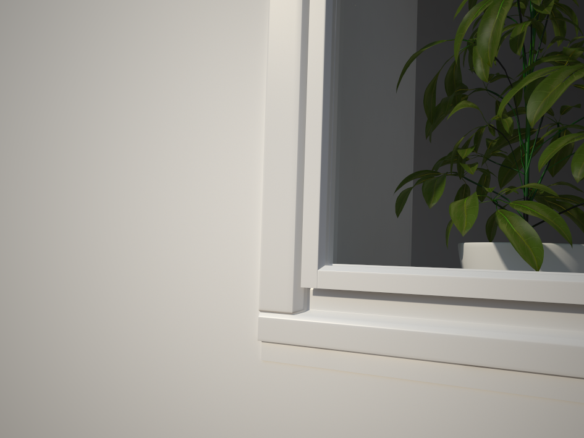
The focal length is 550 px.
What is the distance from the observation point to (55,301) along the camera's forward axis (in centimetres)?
73

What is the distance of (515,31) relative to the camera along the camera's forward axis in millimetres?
632

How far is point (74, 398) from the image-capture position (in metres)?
0.70

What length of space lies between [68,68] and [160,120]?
19 cm

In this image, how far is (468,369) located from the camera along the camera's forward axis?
0.48 meters

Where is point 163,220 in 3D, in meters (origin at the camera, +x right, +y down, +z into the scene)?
(-0.15, 0.00, 0.66)

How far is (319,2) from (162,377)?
1.49ft

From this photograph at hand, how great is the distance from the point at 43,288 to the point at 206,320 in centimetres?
27

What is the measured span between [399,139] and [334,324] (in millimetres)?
692

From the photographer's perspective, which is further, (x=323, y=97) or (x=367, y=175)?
(x=367, y=175)

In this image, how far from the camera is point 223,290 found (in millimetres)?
611

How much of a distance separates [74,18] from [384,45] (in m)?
0.57

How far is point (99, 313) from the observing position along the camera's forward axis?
695 mm

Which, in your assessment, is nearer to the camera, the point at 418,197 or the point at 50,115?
the point at 50,115

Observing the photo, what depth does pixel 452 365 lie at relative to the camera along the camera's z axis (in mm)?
489

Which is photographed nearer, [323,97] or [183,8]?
[323,97]

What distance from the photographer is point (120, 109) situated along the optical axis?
27.7 inches

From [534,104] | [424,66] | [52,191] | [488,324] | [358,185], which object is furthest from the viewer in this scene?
[424,66]

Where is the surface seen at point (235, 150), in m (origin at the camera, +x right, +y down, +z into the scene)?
(-0.06, -0.08, 0.62)

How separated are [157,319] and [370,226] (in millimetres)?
466

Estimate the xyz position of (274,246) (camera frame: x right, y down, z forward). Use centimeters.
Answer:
(-2, 3, 58)

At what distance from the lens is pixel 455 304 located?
1.64ft

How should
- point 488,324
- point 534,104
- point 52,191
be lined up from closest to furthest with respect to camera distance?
point 488,324
point 534,104
point 52,191
